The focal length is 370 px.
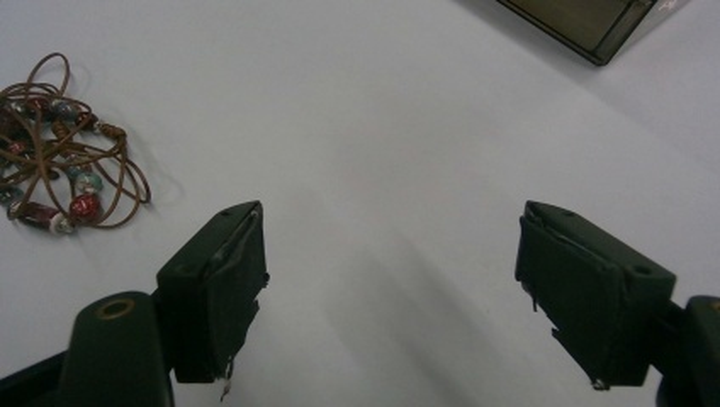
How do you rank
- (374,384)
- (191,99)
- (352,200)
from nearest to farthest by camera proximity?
(374,384)
(352,200)
(191,99)

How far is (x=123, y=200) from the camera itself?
143mm

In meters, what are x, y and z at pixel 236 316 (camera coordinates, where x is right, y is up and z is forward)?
(-0.025, -0.024, 0.076)

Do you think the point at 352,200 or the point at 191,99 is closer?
the point at 352,200

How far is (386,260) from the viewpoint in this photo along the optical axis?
0.139m

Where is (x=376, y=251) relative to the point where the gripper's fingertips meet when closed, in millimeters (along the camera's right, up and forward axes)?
(-2, -12, 28)

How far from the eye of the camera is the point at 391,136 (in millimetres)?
167

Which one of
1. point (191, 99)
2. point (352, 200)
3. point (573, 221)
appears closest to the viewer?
point (573, 221)

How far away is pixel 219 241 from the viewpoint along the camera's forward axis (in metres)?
0.075

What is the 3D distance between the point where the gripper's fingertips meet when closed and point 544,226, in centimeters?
4.3

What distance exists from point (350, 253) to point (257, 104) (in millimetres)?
85

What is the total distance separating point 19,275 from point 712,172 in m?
0.287

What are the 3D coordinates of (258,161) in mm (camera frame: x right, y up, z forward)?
(-42, 17, 156)

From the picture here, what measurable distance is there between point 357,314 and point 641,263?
8.6cm

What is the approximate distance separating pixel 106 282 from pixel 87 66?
114 millimetres

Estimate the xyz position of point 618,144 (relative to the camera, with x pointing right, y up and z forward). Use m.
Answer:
(0.122, 0.027, 0.173)

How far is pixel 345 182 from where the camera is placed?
15.4cm

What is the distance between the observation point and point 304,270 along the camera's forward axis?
5.33 inches

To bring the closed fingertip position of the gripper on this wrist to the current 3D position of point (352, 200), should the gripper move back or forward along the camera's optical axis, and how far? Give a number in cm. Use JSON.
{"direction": "forward", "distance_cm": 3.8}

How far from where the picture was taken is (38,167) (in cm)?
13.2

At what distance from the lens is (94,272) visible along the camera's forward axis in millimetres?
130

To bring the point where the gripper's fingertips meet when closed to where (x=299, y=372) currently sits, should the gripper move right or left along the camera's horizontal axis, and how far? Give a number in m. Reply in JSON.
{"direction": "left", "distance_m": 0.028}

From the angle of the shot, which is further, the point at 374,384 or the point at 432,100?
the point at 432,100

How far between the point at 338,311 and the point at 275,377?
29mm

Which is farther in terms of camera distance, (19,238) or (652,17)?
(652,17)

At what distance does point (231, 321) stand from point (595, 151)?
17.2 cm

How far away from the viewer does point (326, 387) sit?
4.64 inches
